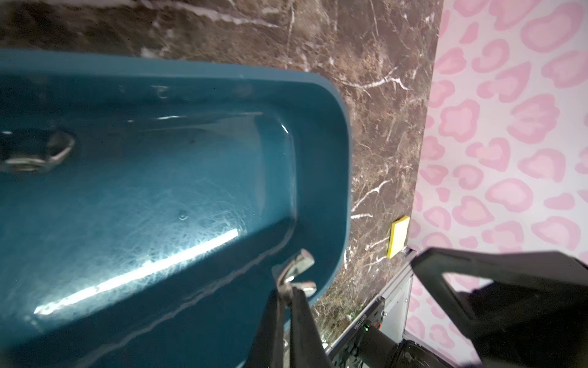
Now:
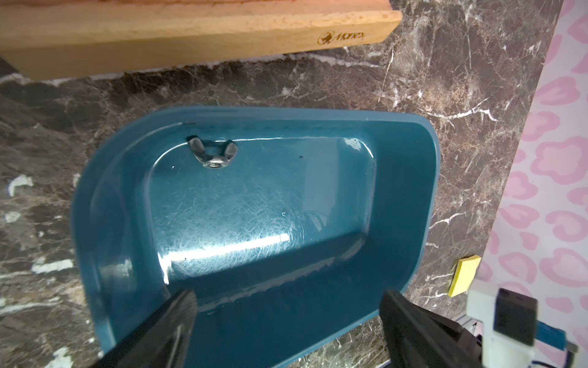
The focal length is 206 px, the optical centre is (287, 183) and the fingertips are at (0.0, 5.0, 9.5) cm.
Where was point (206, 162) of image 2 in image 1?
[5, 165]
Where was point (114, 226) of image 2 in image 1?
out of view
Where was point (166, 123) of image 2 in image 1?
out of view
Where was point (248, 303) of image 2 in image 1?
[146, 341]
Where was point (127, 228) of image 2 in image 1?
out of view
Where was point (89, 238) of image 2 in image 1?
out of view
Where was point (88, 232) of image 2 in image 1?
out of view
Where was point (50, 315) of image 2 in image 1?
out of view
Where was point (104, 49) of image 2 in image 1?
out of view
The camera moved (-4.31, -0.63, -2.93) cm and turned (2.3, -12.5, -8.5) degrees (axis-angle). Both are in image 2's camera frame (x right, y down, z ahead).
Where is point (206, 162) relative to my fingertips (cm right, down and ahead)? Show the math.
Match in image 1: (5, 165)
Lens distortion: small
With the camera's turn undone = (5, 165) rotated by (-2.3, 12.5, 8.5) degrees = (110, 147)
Parallax in x = 110 - 206 = -96 px
Pixels from centre = 110 - 287 = -177 px
Depth = (focal length · move right - pixels from centre · move ahead) / parallax = (206 · (-4.31) - (-177) · (-2.93)) / (-96) = (-887.86 - 518.61) / (-96) = -1406.47 / (-96) = 14.7 cm
Right of the camera = (x - centre x) · depth / focal length = (206 - 287) · 14.7 / 206 = -5.8 cm
Down from the camera = (y - centre y) · depth / focal length = (162 - 183) · 14.7 / 206 = -1.5 cm
From the fingertips = (right, down, depth) - fingertips = (-5.8, -1.5, 14.7) - (0.0, 5.0, 9.5) = (-5.8, -6.5, 5.2) cm
Between the fingers? no
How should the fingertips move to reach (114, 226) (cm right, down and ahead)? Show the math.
Match in image 1: out of view, so can't triangulate
Depth by eye ≈ 10.2 cm
Right of the camera = (x - centre x) · depth / focal length = (114 - 287) · 10.2 / 206 = -8.6 cm
Down from the camera = (y - centre y) · depth / focal length = (226 - 183) · 10.2 / 206 = 2.1 cm
From the fingertips = (right, down, depth) - fingertips = (-8.6, 2.1, 10.2) - (0.0, 5.0, 9.5) = (-8.6, -2.9, 0.7) cm
Between the fingers? no
